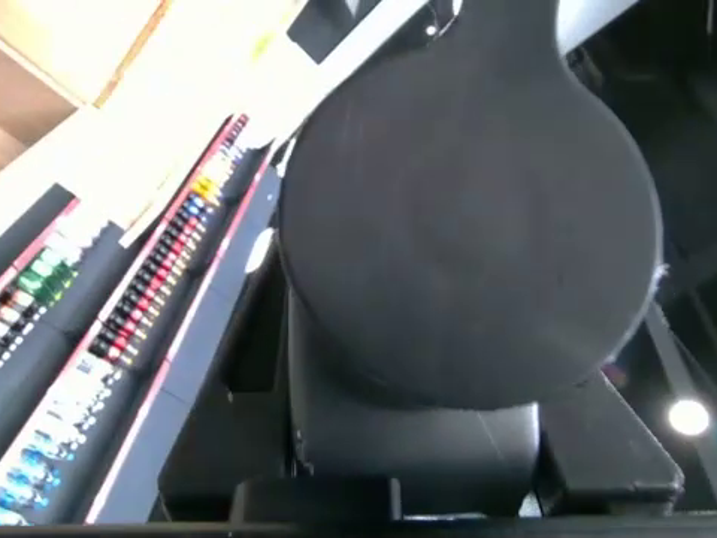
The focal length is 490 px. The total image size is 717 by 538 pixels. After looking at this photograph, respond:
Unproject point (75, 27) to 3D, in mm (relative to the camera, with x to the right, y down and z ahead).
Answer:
(-420, -358, 702)

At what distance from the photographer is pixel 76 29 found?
70.3 cm

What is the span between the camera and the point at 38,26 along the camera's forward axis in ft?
2.29

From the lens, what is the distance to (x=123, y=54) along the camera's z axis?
0.72m

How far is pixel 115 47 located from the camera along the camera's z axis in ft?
2.36

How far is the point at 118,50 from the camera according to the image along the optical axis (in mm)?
721

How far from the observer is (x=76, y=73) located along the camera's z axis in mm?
747

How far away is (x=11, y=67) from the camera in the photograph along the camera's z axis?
28.85 inches

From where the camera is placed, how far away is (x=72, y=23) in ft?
2.29

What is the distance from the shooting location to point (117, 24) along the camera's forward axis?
0.70 metres
